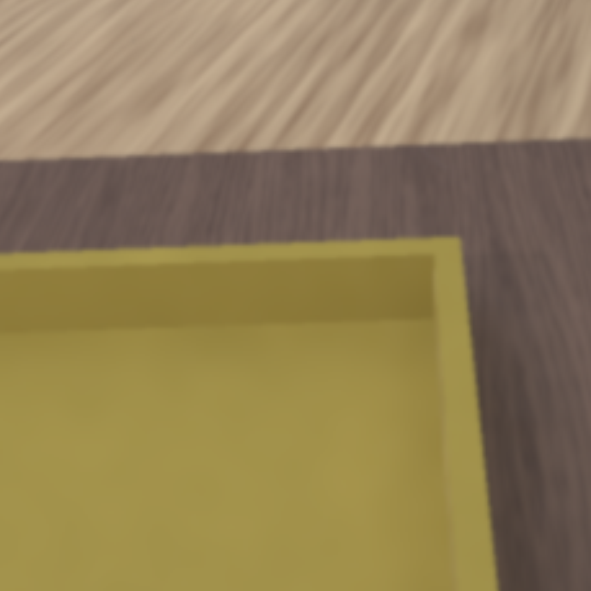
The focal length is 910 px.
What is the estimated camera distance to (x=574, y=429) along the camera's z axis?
0.227 meters

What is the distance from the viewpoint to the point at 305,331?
0.863 ft

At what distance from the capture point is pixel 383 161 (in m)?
0.337

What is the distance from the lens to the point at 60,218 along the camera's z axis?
328 millimetres

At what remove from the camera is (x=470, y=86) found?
375 millimetres

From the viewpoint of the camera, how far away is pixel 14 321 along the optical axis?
27.3cm

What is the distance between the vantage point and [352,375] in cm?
24.7
